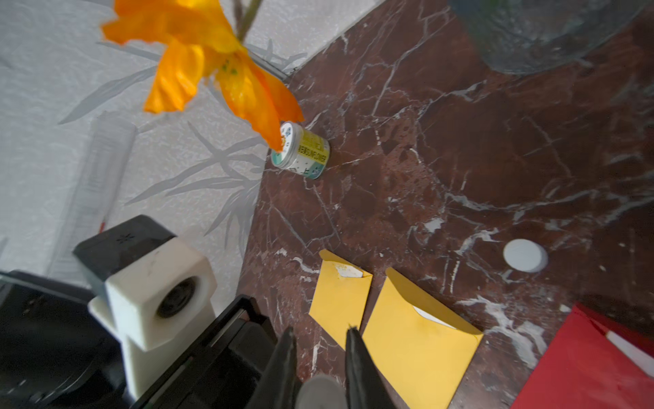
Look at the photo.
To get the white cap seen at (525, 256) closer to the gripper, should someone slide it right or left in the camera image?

left

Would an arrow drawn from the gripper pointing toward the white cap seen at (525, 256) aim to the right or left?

right

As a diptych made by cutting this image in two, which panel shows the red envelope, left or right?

right

